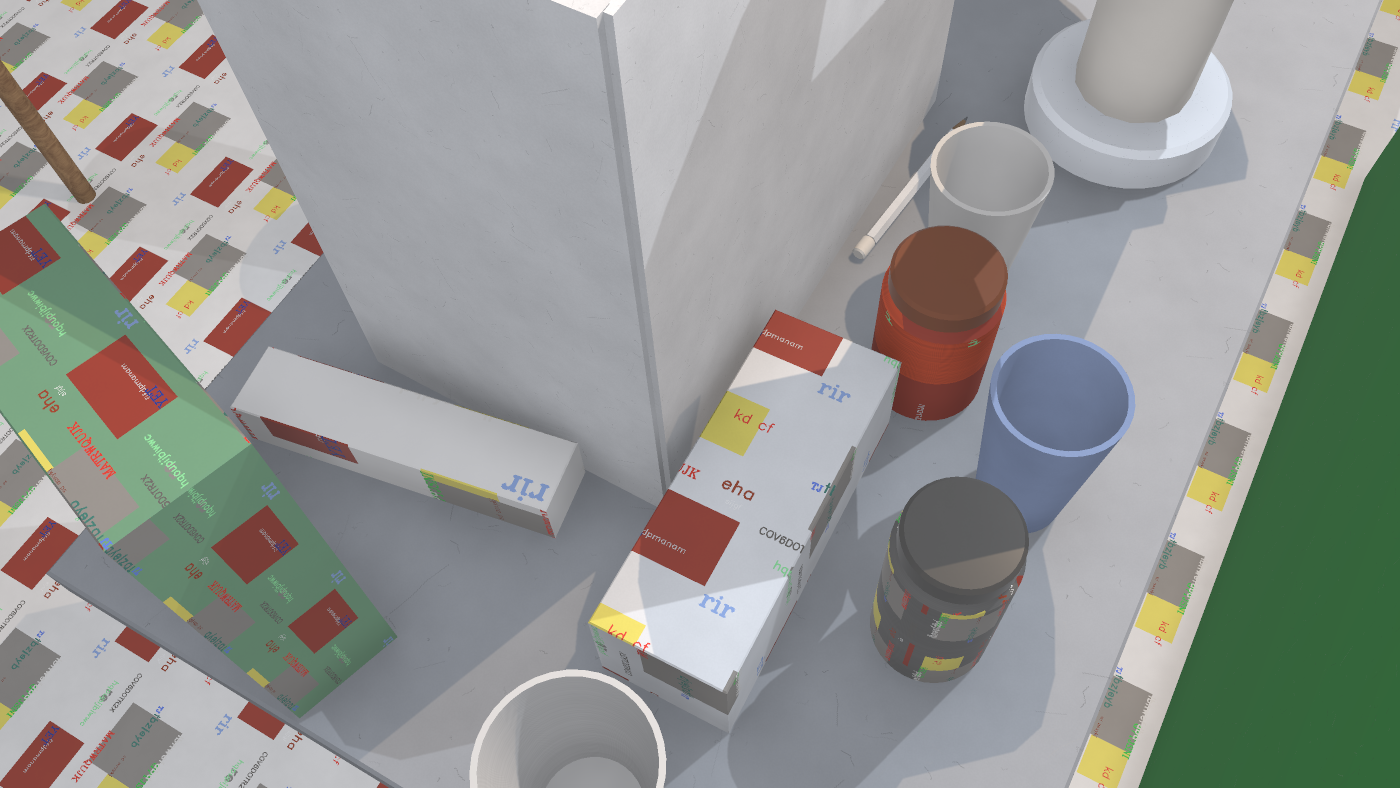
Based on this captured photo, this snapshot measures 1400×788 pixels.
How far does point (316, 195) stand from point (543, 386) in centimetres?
14.2

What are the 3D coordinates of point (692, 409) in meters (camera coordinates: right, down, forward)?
(-0.004, 0.008, 0.617)

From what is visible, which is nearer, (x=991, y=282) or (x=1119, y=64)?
(x=991, y=282)

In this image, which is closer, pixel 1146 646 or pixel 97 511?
pixel 97 511

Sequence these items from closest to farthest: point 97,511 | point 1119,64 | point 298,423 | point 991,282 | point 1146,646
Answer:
point 97,511 < point 991,282 < point 298,423 < point 1119,64 < point 1146,646

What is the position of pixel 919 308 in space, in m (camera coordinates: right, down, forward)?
(0.109, -0.042, 0.603)

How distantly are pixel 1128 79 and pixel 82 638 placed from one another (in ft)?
4.200

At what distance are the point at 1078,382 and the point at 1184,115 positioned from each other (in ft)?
0.814

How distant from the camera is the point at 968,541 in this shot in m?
0.520

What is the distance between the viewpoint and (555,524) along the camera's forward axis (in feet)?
2.145

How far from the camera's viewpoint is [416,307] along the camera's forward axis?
2.042 ft

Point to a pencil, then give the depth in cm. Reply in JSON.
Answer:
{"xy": [896, 205], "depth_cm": 75.7}

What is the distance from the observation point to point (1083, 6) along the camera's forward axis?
85.0 centimetres

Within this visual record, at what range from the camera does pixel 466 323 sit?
60.4 cm

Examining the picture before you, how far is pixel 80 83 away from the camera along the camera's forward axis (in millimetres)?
1860

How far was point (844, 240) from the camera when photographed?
753 mm

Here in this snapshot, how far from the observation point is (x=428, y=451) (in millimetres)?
650

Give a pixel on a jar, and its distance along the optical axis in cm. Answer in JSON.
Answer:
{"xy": [947, 578], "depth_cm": 51.2}

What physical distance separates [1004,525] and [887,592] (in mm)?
68
